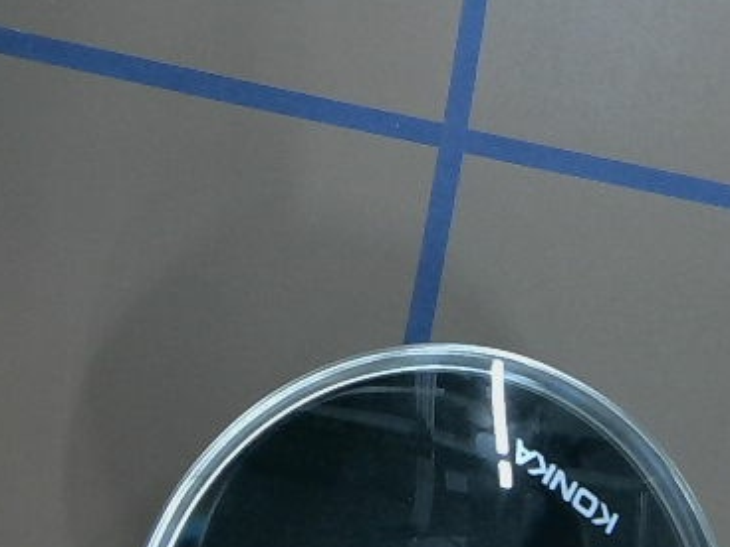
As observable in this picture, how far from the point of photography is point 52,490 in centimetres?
34.0

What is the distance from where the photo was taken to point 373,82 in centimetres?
36.7

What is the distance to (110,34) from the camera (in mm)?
359

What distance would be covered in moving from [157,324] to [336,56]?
0.126m

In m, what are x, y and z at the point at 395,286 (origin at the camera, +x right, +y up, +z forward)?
(0.012, -0.005, 0.359)

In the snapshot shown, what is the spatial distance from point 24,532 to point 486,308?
19.0 cm

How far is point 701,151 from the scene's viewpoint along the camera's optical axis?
37.7cm

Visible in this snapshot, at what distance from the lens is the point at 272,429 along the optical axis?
0.885 ft

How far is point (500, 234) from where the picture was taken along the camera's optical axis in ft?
1.200

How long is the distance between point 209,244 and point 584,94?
16.3cm

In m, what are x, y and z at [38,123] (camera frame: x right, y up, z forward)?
(-0.123, 0.057, 0.353)

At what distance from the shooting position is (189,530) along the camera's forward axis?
0.863 feet

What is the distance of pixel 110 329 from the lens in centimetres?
34.8

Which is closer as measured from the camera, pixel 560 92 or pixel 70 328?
pixel 70 328

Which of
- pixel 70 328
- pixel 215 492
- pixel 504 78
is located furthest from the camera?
pixel 504 78

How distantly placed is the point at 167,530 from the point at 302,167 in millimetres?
158

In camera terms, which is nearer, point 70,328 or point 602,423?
point 602,423

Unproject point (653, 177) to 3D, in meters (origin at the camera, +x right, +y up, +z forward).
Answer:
(0.119, 0.040, 0.374)

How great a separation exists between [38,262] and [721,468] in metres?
0.277

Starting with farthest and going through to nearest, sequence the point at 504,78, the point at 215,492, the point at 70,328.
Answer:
the point at 504,78, the point at 70,328, the point at 215,492

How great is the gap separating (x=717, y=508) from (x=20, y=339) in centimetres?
27.7

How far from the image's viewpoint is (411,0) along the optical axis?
1.218ft
